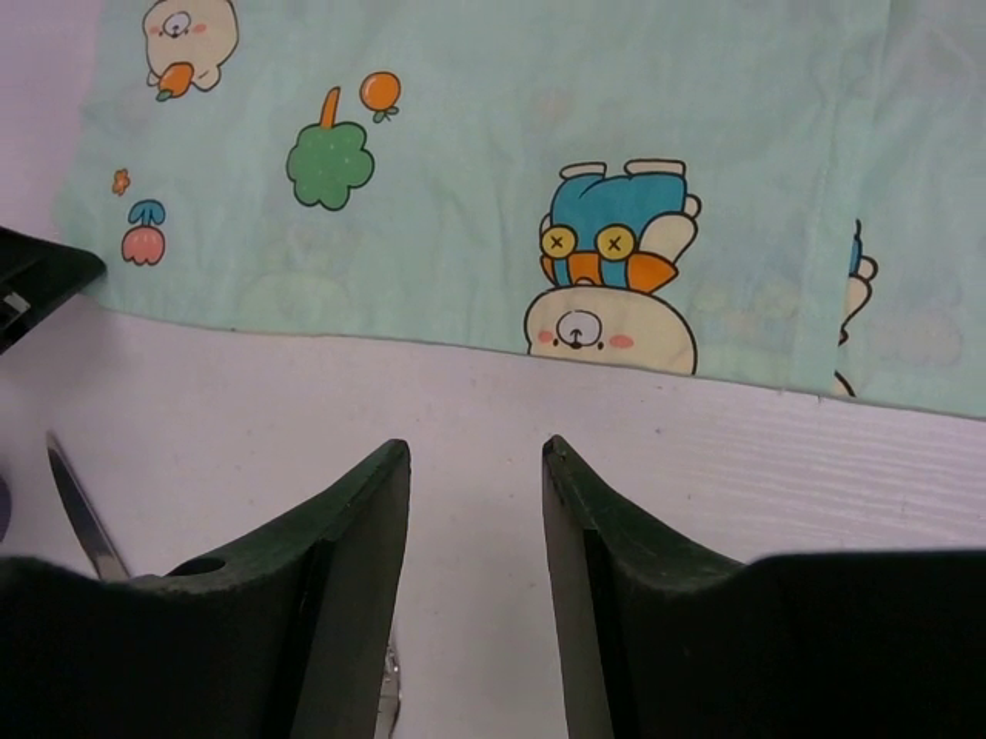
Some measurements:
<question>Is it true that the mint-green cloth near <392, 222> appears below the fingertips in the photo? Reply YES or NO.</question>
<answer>NO</answer>
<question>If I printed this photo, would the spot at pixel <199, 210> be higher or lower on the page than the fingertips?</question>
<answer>higher</answer>
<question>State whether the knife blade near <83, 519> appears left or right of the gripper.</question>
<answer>left</answer>
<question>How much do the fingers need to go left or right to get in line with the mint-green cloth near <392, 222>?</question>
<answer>left 44 mm</answer>
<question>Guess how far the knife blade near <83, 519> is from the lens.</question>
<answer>348 mm</answer>
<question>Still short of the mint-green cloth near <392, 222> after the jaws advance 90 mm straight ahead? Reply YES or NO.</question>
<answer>YES</answer>
